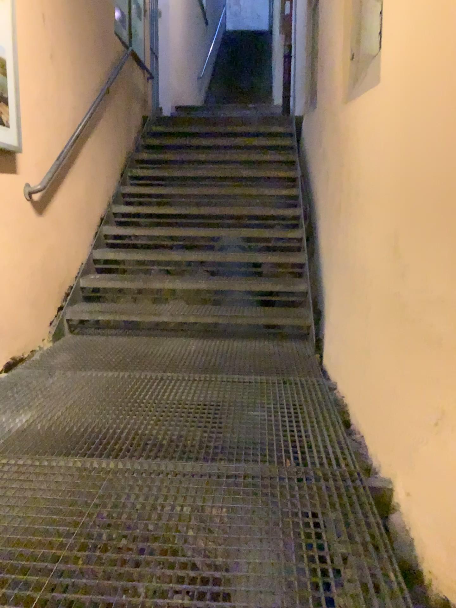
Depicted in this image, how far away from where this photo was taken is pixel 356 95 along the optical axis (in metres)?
2.67

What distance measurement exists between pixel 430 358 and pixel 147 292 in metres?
2.45

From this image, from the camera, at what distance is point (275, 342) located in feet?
10.2

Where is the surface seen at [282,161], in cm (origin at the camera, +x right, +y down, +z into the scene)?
(55, -134, 500)

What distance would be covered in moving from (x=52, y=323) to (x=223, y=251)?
4.35 ft

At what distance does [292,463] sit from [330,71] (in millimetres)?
3122

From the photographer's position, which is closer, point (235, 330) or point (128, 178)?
point (235, 330)

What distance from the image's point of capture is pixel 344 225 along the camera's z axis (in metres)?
2.93

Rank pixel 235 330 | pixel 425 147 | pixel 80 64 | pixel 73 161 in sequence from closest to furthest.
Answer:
pixel 425 147 < pixel 235 330 < pixel 73 161 < pixel 80 64

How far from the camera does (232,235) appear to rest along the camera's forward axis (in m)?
3.95

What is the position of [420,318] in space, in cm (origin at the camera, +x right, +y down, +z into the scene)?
(56, 6, 147)

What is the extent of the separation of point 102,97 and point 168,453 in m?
3.49

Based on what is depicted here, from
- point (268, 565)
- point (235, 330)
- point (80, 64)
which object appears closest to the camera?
point (268, 565)

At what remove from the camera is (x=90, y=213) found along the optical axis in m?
3.92

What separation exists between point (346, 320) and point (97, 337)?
1.52 m

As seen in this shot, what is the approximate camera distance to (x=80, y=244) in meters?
3.71

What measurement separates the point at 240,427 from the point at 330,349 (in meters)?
1.09

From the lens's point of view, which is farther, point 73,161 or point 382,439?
point 73,161

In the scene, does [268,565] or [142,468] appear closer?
[268,565]

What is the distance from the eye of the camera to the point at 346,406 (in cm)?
228

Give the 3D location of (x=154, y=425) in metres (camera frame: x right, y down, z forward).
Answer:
(-0.28, 0.50, 1.99)

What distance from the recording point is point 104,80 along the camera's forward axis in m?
4.39

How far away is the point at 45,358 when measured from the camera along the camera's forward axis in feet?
9.10
